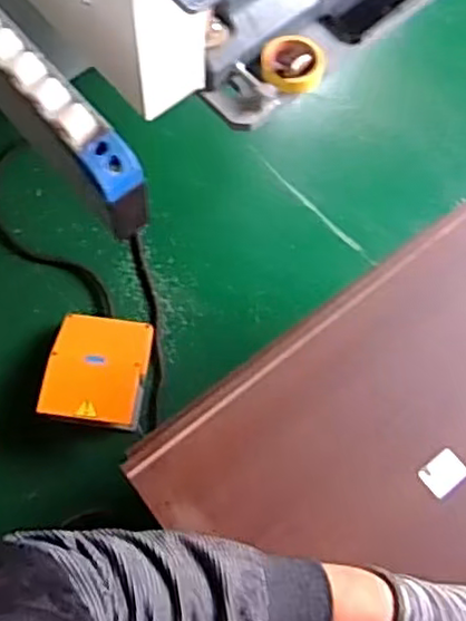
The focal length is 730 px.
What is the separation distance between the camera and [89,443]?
4.870ft

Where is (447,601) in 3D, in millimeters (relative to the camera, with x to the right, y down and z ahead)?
(128, 173, 466)

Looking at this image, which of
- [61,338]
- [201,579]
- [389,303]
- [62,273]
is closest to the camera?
[201,579]

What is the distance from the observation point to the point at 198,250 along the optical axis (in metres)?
1.657

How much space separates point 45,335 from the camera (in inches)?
61.32

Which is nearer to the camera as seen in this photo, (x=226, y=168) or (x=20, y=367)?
(x=20, y=367)

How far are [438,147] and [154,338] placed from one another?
87.7 centimetres

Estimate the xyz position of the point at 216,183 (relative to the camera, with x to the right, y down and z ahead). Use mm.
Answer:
(-39, -304, 1708)

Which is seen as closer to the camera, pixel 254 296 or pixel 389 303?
pixel 389 303

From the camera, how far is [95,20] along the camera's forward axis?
2.996 feet

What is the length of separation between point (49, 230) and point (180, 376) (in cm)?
44.2

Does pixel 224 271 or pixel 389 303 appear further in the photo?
pixel 224 271

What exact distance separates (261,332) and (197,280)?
0.184 metres

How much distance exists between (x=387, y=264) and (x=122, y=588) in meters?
1.010

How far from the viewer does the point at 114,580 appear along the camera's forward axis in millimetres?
378

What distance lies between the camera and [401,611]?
17.66 inches

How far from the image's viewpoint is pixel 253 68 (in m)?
1.110

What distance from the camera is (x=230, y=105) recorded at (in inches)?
43.72

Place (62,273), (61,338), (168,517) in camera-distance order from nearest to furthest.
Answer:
(168,517), (61,338), (62,273)

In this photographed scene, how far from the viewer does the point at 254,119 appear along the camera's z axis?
1100 millimetres

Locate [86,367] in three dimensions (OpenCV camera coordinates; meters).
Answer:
(-0.283, 0.107, 1.403)

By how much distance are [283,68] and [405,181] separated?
2.546ft

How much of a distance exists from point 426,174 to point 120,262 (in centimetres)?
78.6
